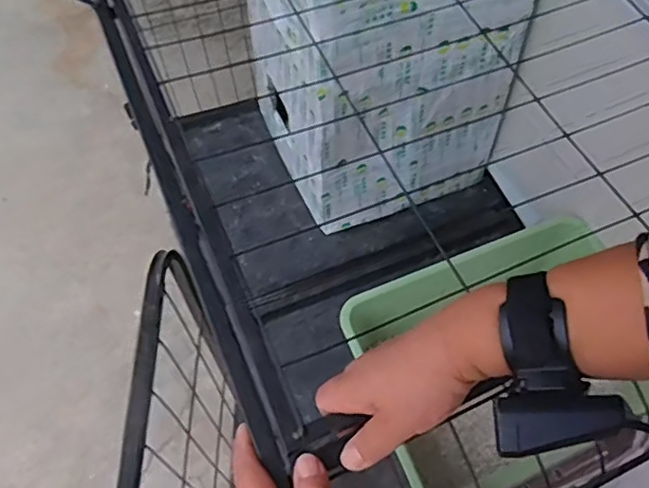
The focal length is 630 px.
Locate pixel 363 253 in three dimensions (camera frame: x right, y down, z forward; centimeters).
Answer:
(8.8, 2.0, 134.1)

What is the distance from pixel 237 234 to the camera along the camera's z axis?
1.39 meters

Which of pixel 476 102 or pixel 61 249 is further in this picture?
pixel 61 249

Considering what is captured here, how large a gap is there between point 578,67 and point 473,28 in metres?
0.20

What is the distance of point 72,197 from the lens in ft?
5.42

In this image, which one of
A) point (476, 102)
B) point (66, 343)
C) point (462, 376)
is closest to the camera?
point (462, 376)

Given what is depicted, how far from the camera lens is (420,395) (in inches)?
14.10

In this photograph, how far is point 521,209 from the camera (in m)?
1.38

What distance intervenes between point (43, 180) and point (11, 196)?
0.09m

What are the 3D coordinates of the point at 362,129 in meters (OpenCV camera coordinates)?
(0.075, -0.212, 1.164)

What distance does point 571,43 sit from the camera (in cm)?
100.1

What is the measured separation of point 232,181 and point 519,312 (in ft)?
3.91

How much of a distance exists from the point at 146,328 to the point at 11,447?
103.0cm

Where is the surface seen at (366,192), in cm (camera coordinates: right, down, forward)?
(9.3, -10.8, 130.6)

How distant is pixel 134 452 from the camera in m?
0.45

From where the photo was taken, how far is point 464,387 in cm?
35.7

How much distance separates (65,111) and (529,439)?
1735mm

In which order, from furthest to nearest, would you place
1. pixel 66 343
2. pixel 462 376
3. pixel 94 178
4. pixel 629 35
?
1. pixel 94 178
2. pixel 66 343
3. pixel 629 35
4. pixel 462 376

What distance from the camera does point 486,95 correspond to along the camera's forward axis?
47.38 inches

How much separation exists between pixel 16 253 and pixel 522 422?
57.58 inches

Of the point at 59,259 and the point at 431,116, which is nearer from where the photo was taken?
the point at 431,116

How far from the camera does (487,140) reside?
4.358 feet

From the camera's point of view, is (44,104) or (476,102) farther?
(44,104)
